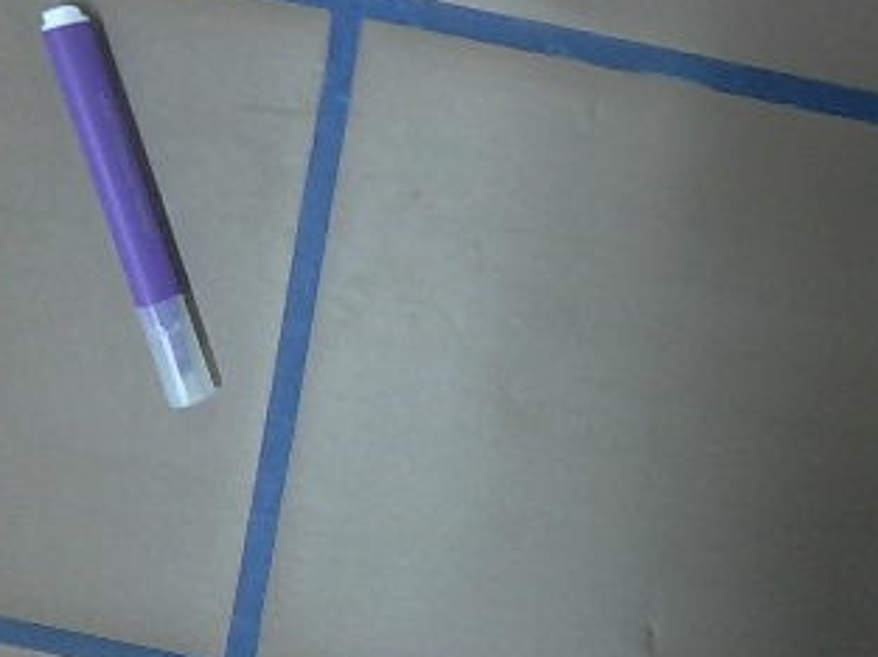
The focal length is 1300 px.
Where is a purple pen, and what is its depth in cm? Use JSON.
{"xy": [127, 209], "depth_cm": 42.3}
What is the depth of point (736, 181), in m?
0.430
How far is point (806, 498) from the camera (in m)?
0.448
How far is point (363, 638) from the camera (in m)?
0.458
